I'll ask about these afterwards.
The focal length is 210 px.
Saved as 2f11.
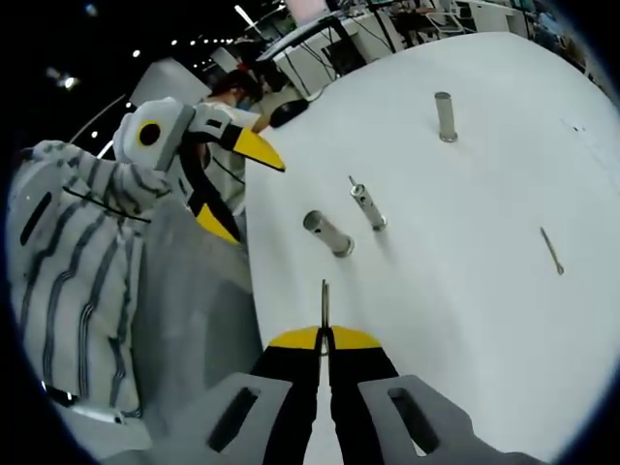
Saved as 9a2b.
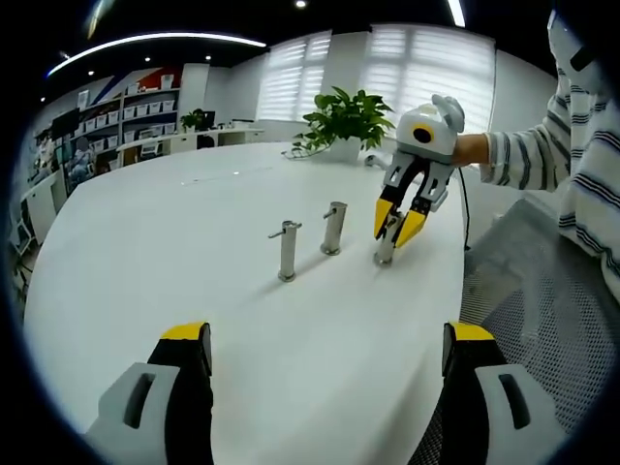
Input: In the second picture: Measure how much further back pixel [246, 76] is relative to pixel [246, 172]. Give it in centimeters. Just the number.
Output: 288.4
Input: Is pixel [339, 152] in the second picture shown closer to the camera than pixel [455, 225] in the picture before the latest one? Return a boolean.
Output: False
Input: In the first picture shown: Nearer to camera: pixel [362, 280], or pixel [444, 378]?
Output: pixel [444, 378]
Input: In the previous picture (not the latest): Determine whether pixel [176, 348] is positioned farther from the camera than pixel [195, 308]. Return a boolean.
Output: False
